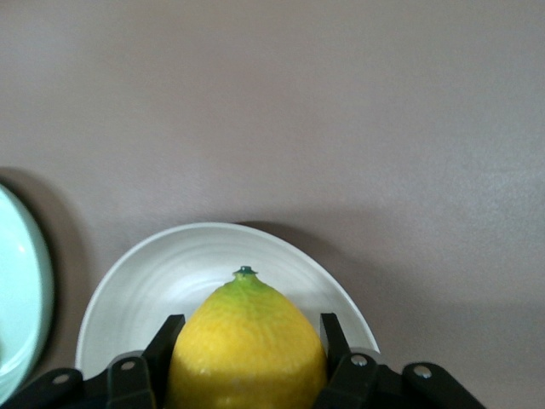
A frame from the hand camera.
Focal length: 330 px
Question: Before approaching the plate near (x=167, y=274), how far must I move horizontally and vertically to be lined up?
[A] right: 2.4 inches / up: 0.3 inches [B] left: 2.4 inches / up: 0.3 inches
Answer: B

Question: Does the lemon near (x=249, y=351) lie closer than 2 inches to the tips of the claw?
[A] No [B] Yes
Answer: A

Question: What depth does the camera see the plate near (x=167, y=274) at?
[A] 8.6 inches [B] 4.0 inches
Answer: A

